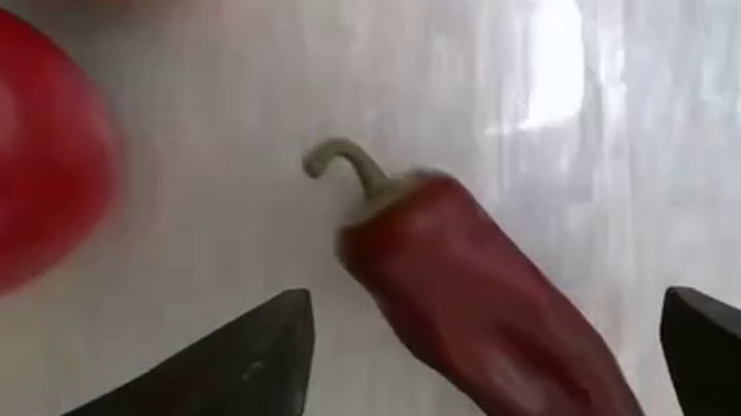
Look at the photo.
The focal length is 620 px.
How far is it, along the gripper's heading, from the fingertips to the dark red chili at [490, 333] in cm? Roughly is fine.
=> 4
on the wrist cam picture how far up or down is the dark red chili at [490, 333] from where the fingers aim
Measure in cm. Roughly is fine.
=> 3 down
